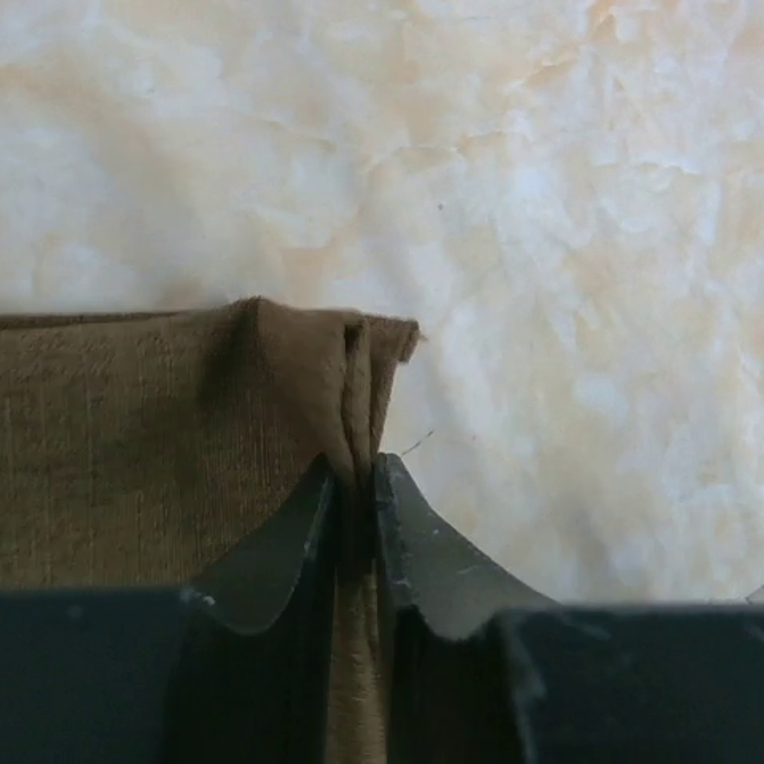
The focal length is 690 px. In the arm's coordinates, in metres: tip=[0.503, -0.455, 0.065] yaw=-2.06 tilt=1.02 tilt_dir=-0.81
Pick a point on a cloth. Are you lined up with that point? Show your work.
Cloth: at (0, 452)
Going straight down, the gripper lands at: (356, 471)
Offset right in the picture ≈ -0.069 m
Offset up in the picture ≈ 0.004 m
Picture right, in the arm's axes = (cos(yaw), sin(yaw)) = (cos(-2.06), sin(-2.06)) = (-0.470, -0.883)
Picture up, in the arm's axes = (-sin(yaw), cos(yaw)) = (0.883, -0.470)
Move = offset right × picture right + offset up × picture up = -0.069 × (-0.470, -0.883) + 0.004 × (0.883, -0.470) = (0.036, 0.059) m
Target = tip + move = (0.503, -0.455) + (0.036, 0.059) = (0.539, -0.396) m
Length of the move = √(0.036² + 0.059²) = 0.069 m
Lined up (within 0.02 m)? 0.069 ≥ 0.02, so no
